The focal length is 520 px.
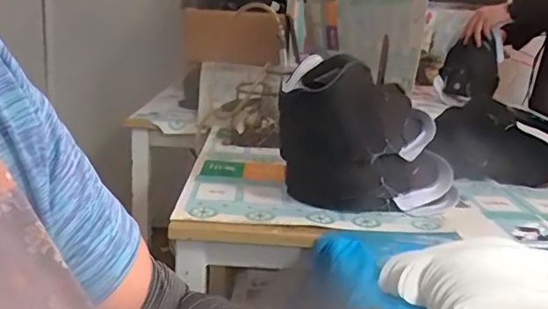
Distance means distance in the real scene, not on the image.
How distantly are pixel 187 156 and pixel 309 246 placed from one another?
1.474 m

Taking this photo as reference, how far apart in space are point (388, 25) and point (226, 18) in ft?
1.935

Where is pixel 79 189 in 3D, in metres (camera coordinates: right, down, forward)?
(-0.111, 0.020, 0.298)

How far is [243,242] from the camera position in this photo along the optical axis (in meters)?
0.710

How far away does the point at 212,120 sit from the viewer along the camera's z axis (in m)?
1.188

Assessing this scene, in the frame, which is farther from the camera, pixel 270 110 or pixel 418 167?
pixel 270 110

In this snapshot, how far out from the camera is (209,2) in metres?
1.611

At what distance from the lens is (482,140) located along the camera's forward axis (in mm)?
987

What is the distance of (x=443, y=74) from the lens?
1611mm

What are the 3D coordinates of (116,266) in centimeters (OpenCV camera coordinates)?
(-9.4, 6.7, 31.1)

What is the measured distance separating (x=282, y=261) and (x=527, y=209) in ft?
1.385

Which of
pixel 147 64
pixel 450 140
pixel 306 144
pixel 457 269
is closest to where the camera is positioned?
pixel 457 269

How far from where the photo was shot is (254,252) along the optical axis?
71.3 cm

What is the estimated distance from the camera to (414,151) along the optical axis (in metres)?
0.814

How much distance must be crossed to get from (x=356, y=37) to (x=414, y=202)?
0.648m

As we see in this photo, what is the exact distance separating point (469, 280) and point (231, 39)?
1183 mm

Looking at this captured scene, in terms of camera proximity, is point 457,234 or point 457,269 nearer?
point 457,269

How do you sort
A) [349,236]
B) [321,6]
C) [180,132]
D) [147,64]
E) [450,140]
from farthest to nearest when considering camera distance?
[147,64] > [321,6] > [180,132] > [450,140] > [349,236]

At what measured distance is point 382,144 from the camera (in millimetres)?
737

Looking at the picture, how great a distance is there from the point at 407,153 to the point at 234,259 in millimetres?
313

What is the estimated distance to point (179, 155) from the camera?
211.4cm

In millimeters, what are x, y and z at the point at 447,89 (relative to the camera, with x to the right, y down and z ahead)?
(548, -207, 1650)

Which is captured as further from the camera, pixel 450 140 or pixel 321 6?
pixel 321 6
